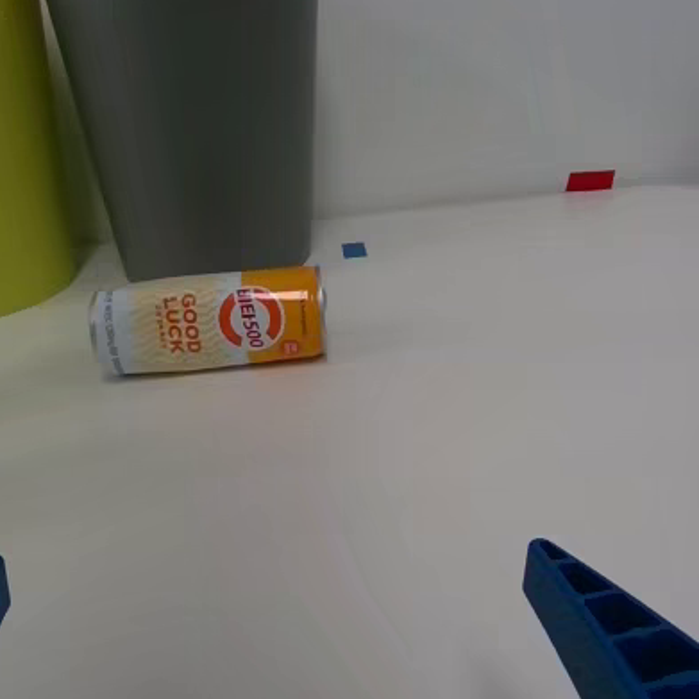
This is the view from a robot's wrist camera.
### Planning a pinch grasp on the can at x=279, y=313: how wide is it?
Approx. 5.2 centimeters.

### Is the gray bin or the can at x=279, y=313 the nearer one?
The can.

### Estimate the real-world distance between the gray bin at x=197, y=99 and the can at x=279, y=313.
Approx. 17.0 centimeters.

### What's the real length of the can at x=279, y=313, longest dimension?
Approx. 12.9 centimeters.

